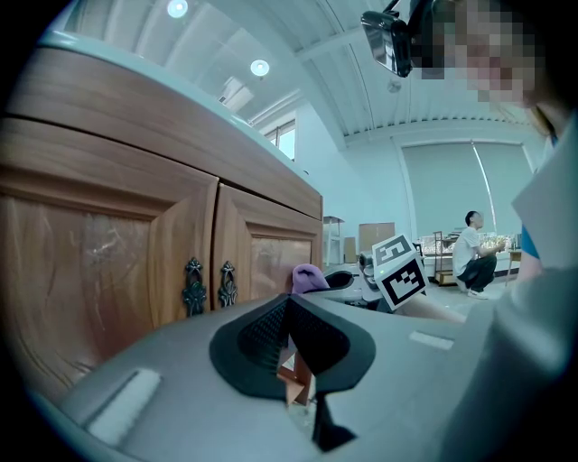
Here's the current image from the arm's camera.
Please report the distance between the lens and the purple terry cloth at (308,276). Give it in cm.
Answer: about 22.5cm
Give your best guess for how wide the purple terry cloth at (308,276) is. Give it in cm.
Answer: about 5.2cm
